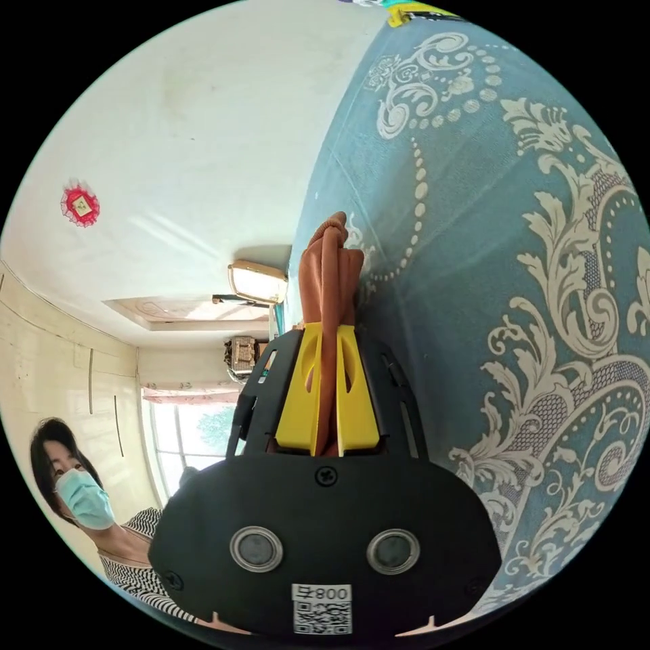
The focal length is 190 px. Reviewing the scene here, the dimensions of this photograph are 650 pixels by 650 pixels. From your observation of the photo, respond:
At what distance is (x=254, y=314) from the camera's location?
243.9 cm

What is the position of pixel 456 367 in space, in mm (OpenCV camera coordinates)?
(125, 37, 155)

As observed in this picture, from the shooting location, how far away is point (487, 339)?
12.5 cm

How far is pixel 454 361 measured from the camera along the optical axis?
0.158 m

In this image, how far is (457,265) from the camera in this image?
14.9 cm

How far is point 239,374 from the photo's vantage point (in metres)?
2.955

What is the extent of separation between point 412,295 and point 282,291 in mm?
1250

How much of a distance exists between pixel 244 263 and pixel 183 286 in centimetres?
70.2

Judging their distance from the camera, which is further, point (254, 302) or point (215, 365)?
point (215, 365)

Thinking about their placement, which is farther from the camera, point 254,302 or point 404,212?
point 254,302

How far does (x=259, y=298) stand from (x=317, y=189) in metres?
1.107

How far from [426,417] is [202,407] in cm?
448.1

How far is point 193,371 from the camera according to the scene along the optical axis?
328.3cm

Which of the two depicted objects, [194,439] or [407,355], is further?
[194,439]

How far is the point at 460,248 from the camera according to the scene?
0.143 meters

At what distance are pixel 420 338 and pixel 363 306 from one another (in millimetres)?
146

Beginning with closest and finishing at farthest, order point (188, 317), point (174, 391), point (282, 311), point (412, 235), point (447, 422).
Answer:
point (447, 422)
point (412, 235)
point (282, 311)
point (188, 317)
point (174, 391)

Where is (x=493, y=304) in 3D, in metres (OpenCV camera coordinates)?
(0.135, -0.020, 0.117)

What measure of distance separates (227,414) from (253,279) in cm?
345.6

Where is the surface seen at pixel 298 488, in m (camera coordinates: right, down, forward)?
(-0.008, 0.044, 0.041)

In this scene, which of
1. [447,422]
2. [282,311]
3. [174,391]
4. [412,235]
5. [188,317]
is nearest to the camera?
[447,422]

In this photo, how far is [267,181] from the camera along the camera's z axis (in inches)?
24.58

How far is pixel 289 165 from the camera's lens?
0.562 meters
